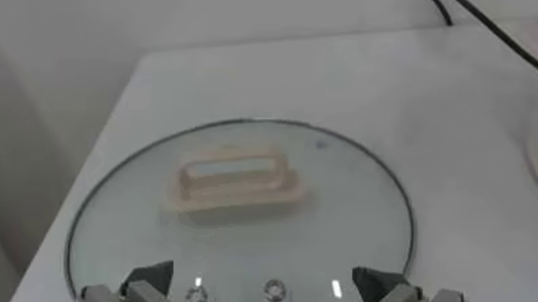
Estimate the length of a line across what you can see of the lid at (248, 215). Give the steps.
True size ≈ 28.3 cm
Opposite edges: (79, 210), (413, 221)
Size in the image = √((413 - 79)² + (221 - 210)²) = 334 px
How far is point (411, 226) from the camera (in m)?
0.348
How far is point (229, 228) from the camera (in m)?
0.361
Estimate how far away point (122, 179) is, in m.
0.425
